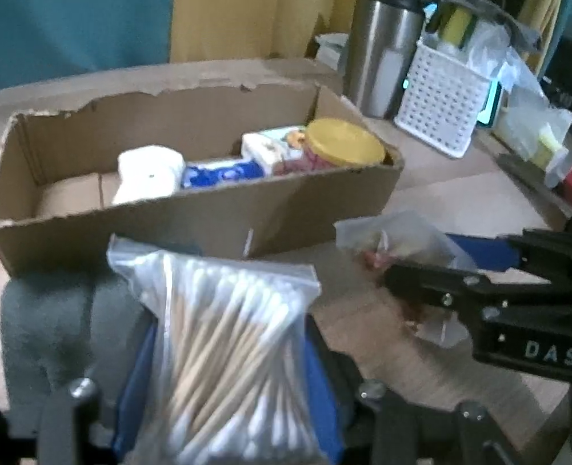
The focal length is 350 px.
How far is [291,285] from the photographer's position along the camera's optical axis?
122mm

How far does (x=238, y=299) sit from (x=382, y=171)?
0.14 metres

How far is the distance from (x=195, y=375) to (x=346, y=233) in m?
0.10

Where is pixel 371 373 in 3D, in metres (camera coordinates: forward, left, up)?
(0.188, -0.052, -0.080)

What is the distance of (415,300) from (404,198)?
175 millimetres

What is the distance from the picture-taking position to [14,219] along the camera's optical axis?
164mm

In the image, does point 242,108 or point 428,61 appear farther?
point 428,61

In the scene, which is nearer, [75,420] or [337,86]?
[75,420]

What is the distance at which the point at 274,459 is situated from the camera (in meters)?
0.09

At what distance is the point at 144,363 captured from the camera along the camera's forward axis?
0.09 meters

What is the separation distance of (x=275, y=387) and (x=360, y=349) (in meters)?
0.11

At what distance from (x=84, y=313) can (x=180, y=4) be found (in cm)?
43.9

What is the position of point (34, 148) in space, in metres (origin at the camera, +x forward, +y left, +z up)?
(0.204, 0.182, 0.064)

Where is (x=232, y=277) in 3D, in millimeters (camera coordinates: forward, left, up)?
(117, 18, -15)

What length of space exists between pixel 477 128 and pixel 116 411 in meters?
0.59

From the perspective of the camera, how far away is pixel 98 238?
0.494 feet

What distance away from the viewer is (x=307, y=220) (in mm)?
221

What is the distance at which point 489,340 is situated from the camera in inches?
4.10

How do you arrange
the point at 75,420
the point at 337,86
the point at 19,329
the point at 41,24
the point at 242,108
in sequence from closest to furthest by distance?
the point at 75,420
the point at 19,329
the point at 242,108
the point at 41,24
the point at 337,86

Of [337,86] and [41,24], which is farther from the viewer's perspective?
[337,86]

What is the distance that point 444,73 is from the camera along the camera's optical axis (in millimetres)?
342

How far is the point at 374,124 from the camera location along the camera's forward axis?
1.370ft

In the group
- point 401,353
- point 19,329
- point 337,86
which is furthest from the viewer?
point 337,86
